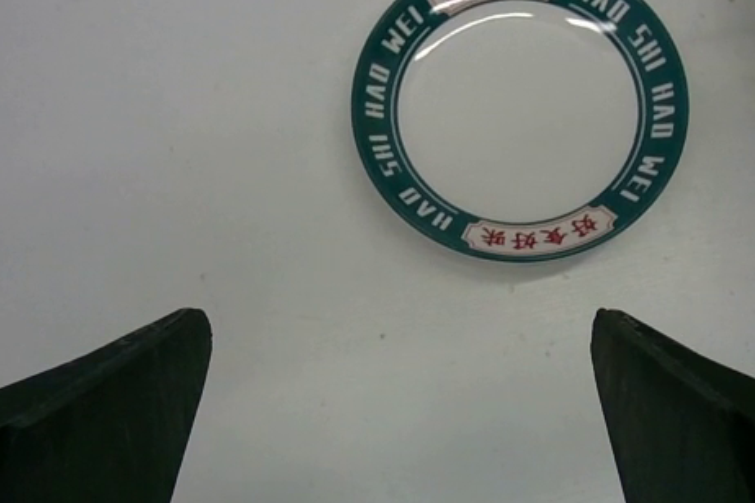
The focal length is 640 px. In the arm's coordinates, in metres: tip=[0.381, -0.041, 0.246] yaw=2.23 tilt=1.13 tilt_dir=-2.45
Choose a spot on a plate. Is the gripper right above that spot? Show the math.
Plate: at (522, 82)
Spot straight below the gripper: (445, 378)
Offset right in the image ≈ 0.051 m
Offset up in the image ≈ 0.184 m
Image right, in the arm's axes = (cos(yaw), sin(yaw)) = (cos(2.23), sin(2.23)) = (-0.612, 0.790)
Image up, in the arm's axes = (-sin(yaw), cos(yaw)) = (-0.790, -0.612)
Move = offset right * image right + offset up * image up = 0.051 * (-0.612, 0.790) + 0.184 * (-0.790, -0.612) = (-0.177, -0.072) m
New position = tip + move = (0.381, -0.041) + (-0.177, -0.072) = (0.204, -0.113) m
Distance to move = sqrt((-0.177)^2 + (-0.072)^2) = 0.191 m
Lined up (within 0.02 m)? 0.191 >= 0.02, so no
